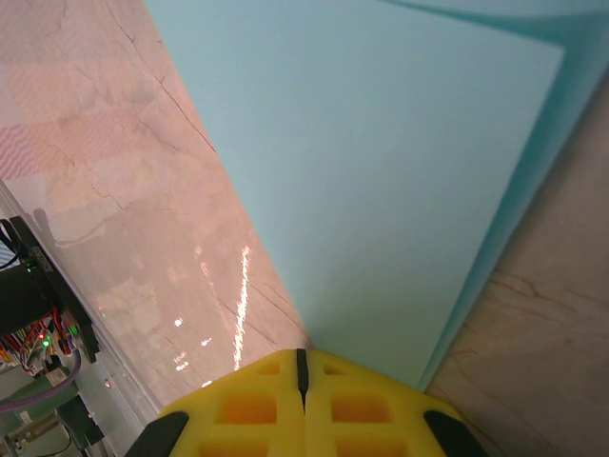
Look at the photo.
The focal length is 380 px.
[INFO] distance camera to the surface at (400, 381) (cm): 7.3
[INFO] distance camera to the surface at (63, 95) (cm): 15.6
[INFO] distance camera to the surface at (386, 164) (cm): 5.7
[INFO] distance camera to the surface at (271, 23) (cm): 6.3
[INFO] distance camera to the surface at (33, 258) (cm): 38.5
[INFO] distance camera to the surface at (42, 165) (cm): 23.7
